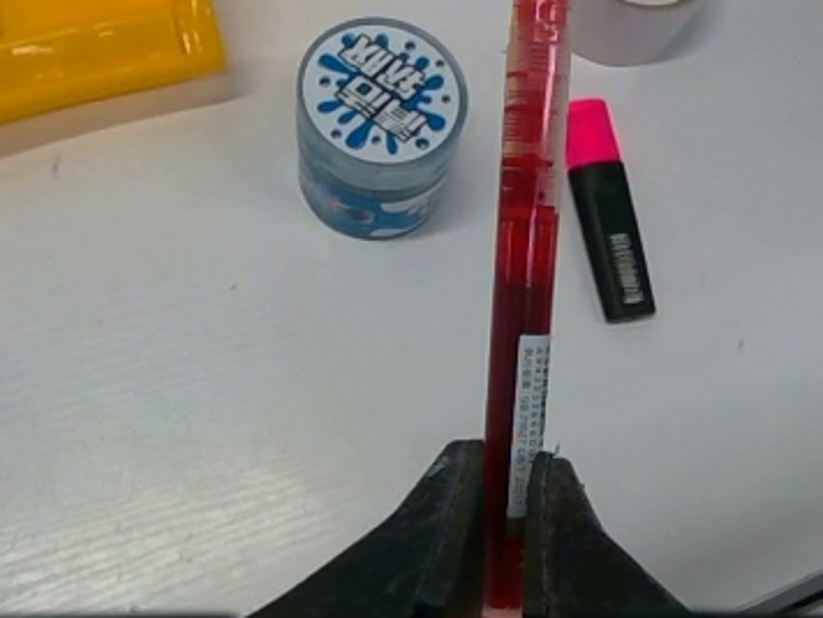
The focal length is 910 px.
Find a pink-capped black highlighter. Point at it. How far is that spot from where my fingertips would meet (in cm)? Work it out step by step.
Where the fingertips would meet: at (508, 470), depth ≈ 14.9 cm
Pink-capped black highlighter: at (595, 158), depth ≈ 41.5 cm
Ahead = object depth - fingertip depth = 41.5 - 14.9 = 26.6 cm
Right of the fingertips ≈ 2.9 cm
Down from the fingertips ≈ -11.3 cm
Distance = √(ahead² + right² + down²) = √(26.6² + 2.9² + (-11.3)²) = 29.0 cm
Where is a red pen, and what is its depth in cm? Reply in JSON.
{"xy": [537, 70], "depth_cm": 13.6}
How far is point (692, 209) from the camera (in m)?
0.438
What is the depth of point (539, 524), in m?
0.108
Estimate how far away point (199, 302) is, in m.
0.371
